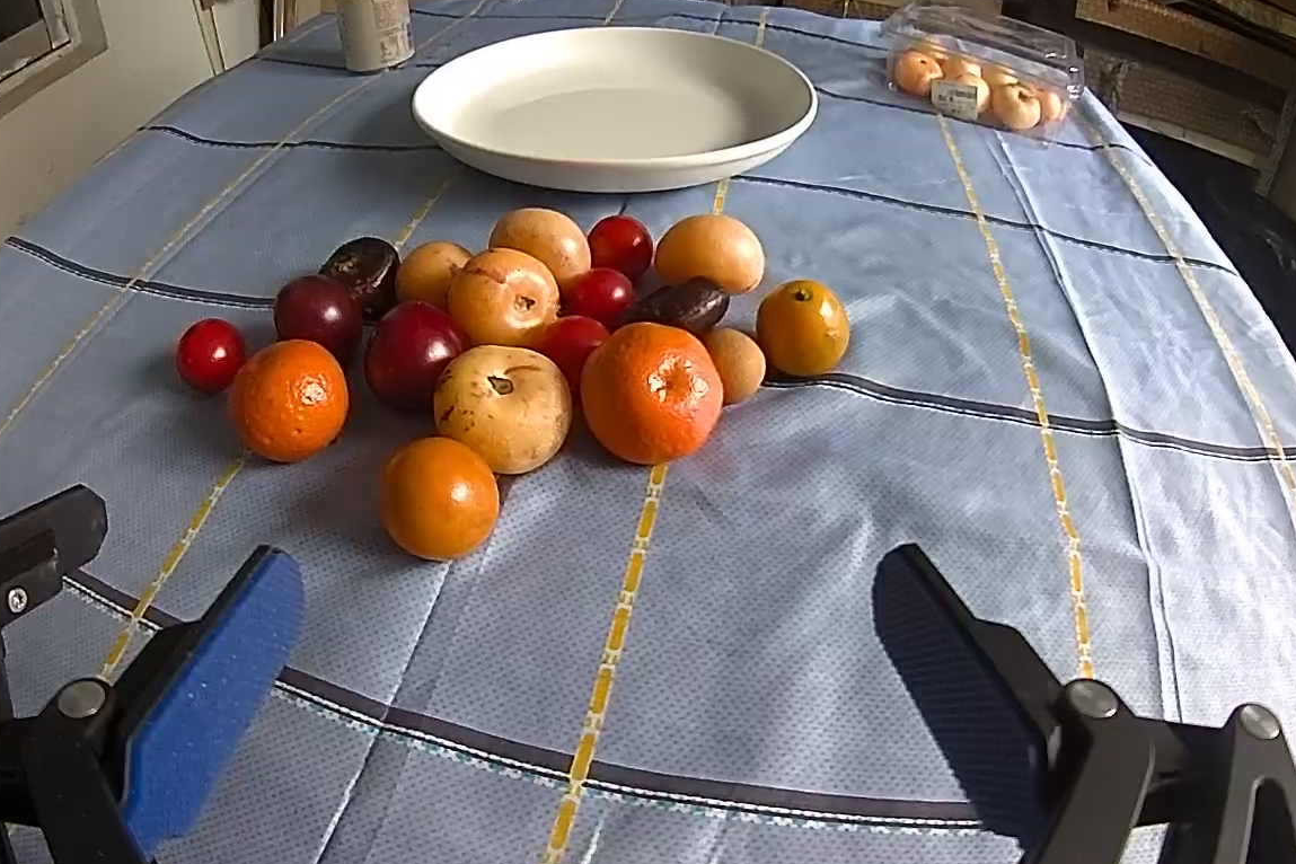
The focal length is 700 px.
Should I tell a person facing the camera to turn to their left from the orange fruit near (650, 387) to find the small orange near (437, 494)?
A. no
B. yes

A. no

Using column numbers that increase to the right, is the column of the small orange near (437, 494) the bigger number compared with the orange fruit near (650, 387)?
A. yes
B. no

B. no

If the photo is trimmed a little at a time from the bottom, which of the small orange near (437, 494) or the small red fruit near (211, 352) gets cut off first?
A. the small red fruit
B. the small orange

B. the small orange

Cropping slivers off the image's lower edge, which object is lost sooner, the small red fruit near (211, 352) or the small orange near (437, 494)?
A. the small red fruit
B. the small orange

B. the small orange

